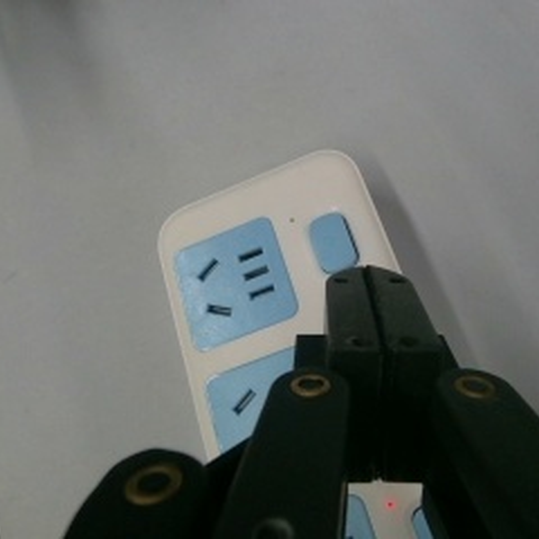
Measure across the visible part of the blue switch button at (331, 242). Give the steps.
True size ~ 1.1 cm
Edges: (316, 249), (349, 236)
Apparent size = sqrt((349 - 316)**2 + (249 - 236)**2) = 35 px
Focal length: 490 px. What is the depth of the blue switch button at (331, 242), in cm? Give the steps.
Depth = focal length * true size / apparent size = 490 * 1.1 / 35 = 15.4 cm
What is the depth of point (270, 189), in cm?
15.7
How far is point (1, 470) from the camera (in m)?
0.184
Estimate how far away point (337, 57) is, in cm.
19.9
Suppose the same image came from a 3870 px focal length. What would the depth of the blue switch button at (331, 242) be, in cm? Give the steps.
Depth = focal length * true size / apparent size = 3870 * 1.1 / 35 = 121.6 cm
